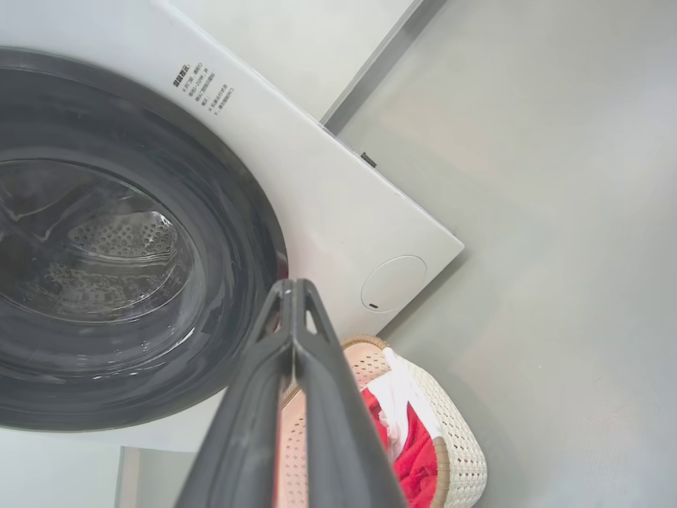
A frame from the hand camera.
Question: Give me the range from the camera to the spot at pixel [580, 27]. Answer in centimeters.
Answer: 63

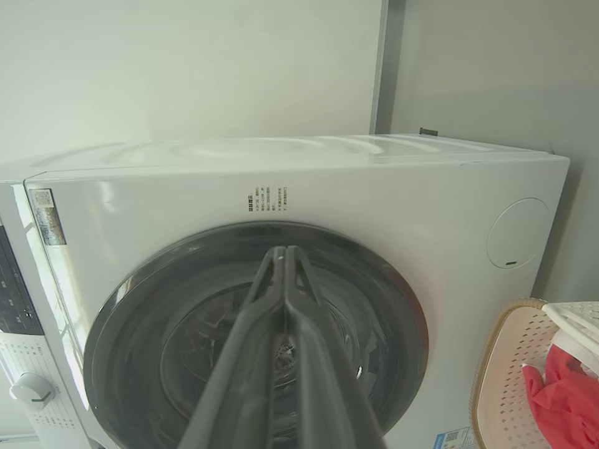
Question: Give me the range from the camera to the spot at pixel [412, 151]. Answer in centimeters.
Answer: 49

